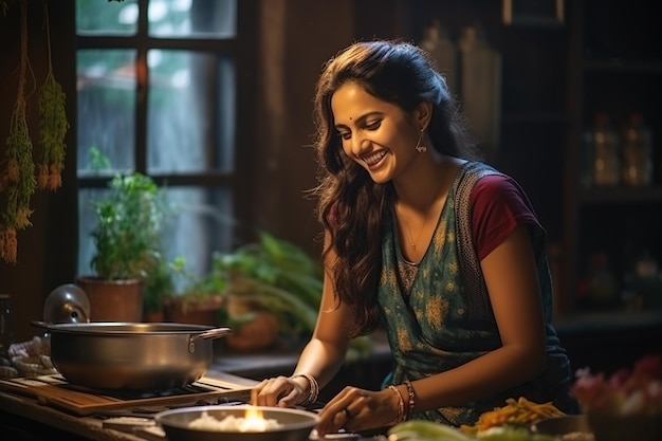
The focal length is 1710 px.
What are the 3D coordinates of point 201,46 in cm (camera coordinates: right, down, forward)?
(-45, -60, 590)

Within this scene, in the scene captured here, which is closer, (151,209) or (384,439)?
(384,439)

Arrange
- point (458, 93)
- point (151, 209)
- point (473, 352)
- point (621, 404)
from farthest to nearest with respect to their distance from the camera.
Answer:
point (458, 93) > point (151, 209) > point (473, 352) > point (621, 404)

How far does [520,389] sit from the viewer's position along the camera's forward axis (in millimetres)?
3767

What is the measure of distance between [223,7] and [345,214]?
2.04 meters

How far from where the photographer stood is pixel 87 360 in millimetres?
3605

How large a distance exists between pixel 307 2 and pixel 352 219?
79.1 inches

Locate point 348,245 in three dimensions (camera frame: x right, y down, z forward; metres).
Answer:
(0.04, 0.06, 4.07)

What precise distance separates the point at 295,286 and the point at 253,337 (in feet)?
0.99

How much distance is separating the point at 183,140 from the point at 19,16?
1.65 m

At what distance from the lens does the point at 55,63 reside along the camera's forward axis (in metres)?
4.50

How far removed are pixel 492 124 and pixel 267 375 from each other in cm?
151

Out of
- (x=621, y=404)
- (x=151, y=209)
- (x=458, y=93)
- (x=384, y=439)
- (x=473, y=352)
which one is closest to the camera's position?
(x=621, y=404)

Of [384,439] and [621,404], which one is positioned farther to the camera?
[384,439]

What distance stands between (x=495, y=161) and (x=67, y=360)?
289 cm

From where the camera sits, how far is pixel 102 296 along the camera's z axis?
15.7 ft

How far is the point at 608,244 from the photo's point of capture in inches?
282

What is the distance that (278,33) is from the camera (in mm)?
5976

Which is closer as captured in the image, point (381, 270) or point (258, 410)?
point (258, 410)

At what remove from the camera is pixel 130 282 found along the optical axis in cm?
484

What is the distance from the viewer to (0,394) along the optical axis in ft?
12.4

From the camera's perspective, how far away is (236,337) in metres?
5.46

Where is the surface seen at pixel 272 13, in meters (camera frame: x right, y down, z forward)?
(-0.21, -0.73, 5.97)
